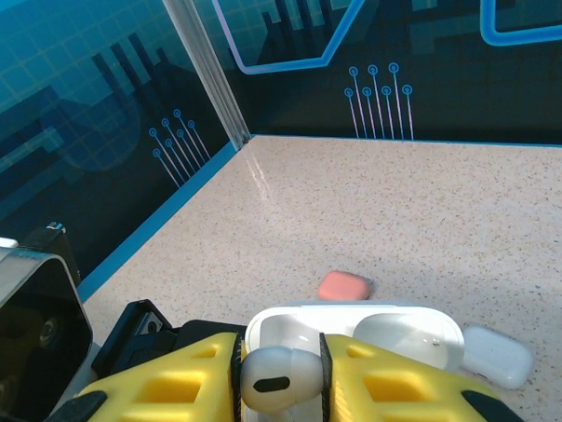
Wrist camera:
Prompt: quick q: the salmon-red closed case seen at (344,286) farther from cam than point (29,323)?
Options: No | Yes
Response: Yes

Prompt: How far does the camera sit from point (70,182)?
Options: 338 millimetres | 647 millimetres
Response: 647 millimetres

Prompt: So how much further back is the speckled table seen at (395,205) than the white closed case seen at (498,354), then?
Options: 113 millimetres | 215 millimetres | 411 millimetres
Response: 215 millimetres

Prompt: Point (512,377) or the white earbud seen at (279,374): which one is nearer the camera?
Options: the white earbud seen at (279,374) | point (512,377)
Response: the white earbud seen at (279,374)

